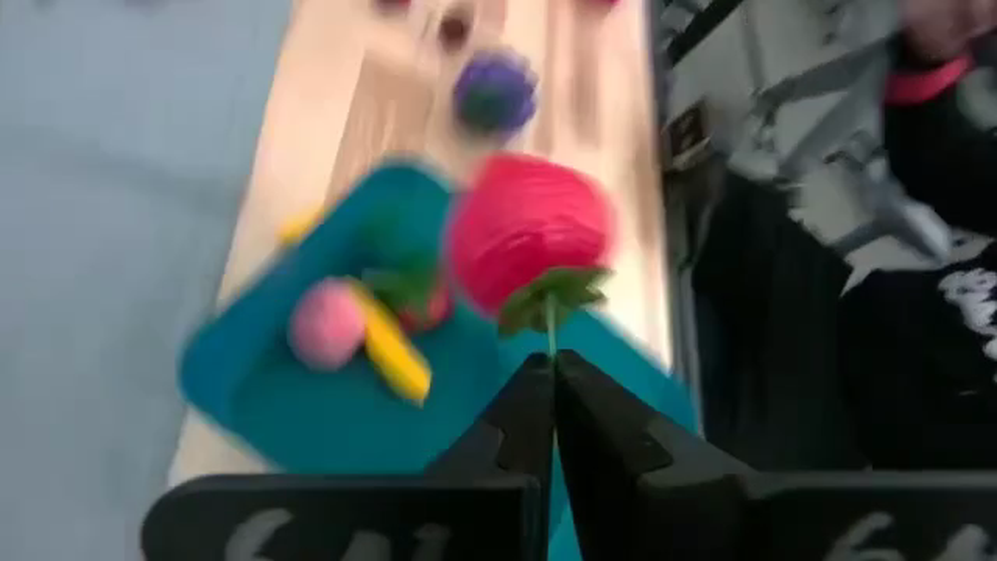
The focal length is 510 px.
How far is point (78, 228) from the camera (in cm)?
20.3
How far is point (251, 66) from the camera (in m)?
0.266
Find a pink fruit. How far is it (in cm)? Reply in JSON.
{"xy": [327, 318], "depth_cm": 21.4}
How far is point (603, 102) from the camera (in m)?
0.405
